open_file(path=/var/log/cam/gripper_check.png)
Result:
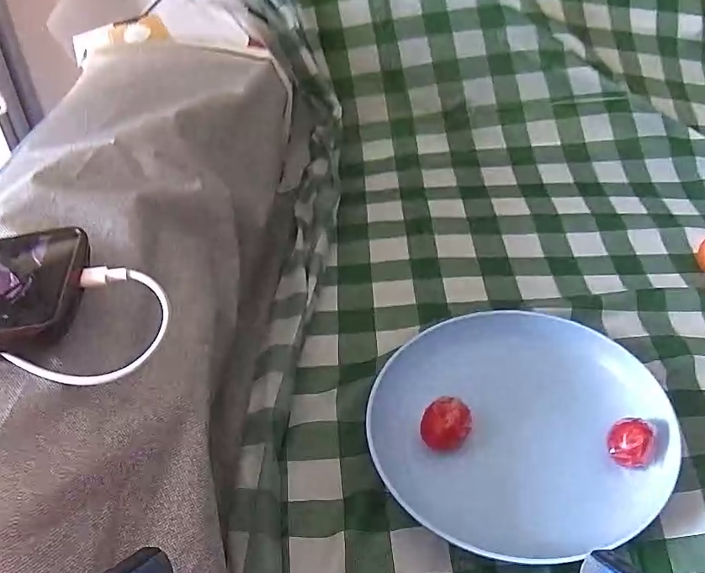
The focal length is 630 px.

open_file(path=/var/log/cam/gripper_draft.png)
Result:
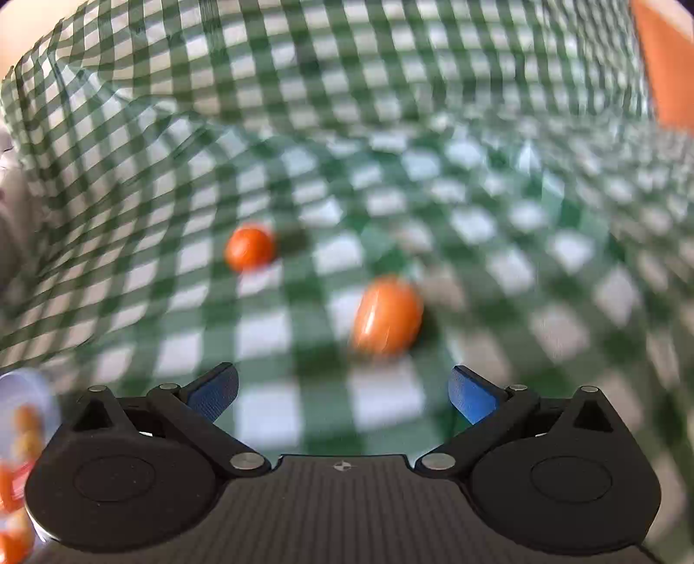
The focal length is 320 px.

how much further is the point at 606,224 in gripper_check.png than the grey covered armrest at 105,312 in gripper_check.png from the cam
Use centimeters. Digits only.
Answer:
27.6
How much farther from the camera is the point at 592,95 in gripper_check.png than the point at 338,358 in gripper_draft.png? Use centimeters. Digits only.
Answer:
45.3
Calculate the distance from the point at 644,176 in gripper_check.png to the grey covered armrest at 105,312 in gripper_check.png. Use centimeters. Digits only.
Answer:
55.3
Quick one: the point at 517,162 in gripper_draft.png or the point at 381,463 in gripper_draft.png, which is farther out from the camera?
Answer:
point at 517,162 in gripper_draft.png
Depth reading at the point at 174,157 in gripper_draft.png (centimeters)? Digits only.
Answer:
36.4
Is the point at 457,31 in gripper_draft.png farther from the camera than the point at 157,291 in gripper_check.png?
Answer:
yep
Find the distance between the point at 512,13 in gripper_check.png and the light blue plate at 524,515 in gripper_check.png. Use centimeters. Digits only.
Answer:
53.4
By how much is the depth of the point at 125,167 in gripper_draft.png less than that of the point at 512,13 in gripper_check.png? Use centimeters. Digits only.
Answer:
26.3
